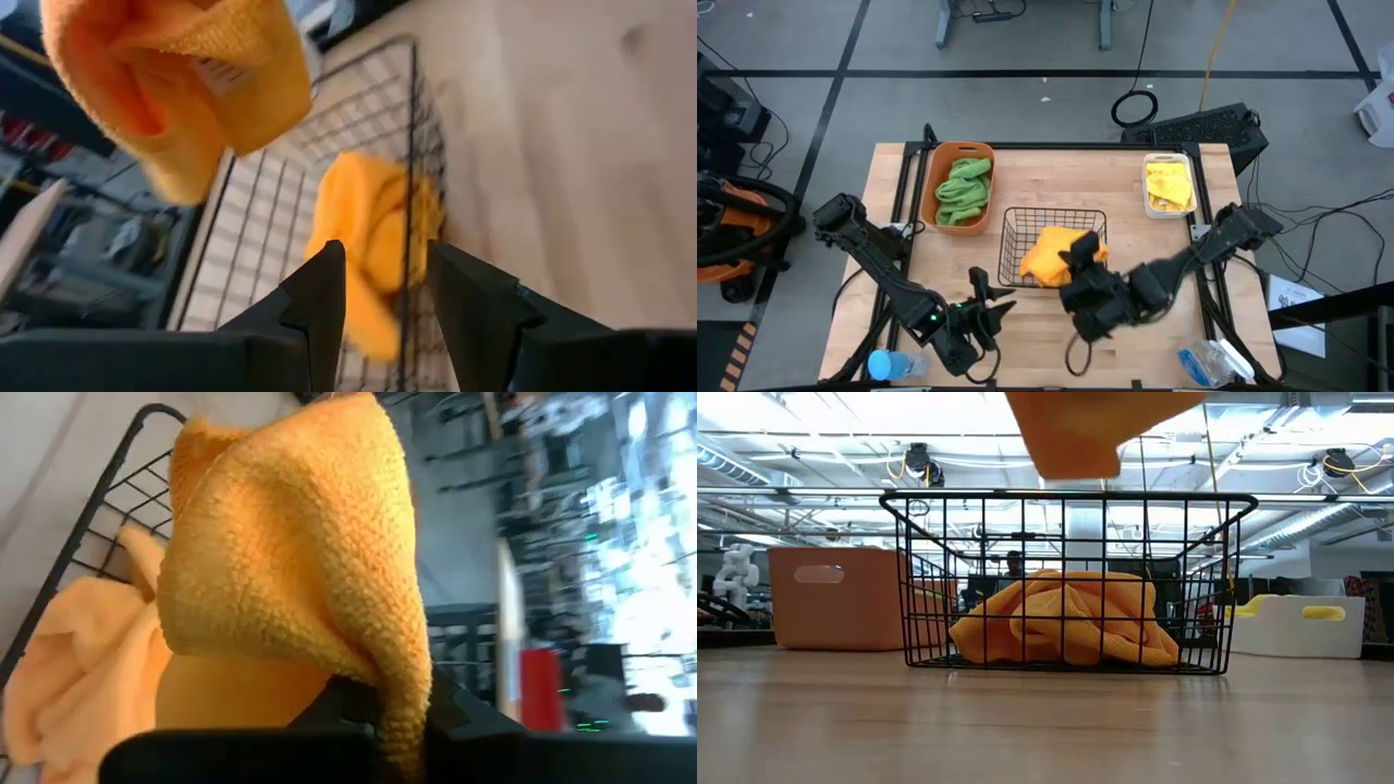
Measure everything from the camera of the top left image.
range to the spot at pixel (229, 268): 51 centimetres.
the spot at pixel (328, 128) range from camera: 53 centimetres.
depth to the spot at pixel (606, 182): 27 centimetres.
distance camera to the spot at pixel (445, 193): 35 centimetres.
point-to-point distance the spot at pixel (145, 266)–the spot at pixel (229, 268): 269 centimetres.
the spot at pixel (145, 266) or the spot at pixel (368, 166) farther away: The spot at pixel (145, 266).
measured depth of the spot at pixel (512, 52): 38 centimetres.
